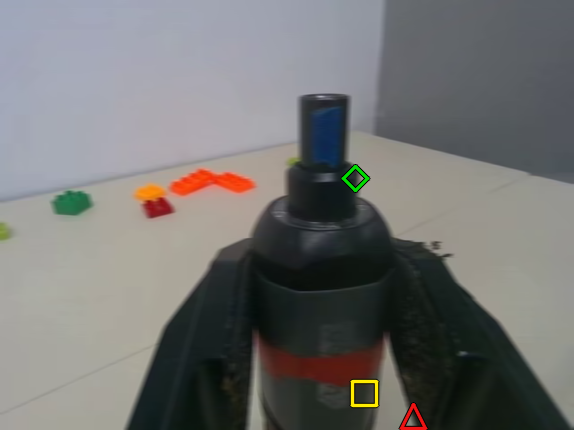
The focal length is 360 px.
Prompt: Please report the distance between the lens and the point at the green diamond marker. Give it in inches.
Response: 3.0 inches.

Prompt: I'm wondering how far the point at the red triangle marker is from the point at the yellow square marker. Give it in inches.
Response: 0.6 inches.

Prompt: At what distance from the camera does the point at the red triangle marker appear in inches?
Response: 2.9 inches.

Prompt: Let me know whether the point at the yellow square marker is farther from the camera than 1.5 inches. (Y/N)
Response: Y.

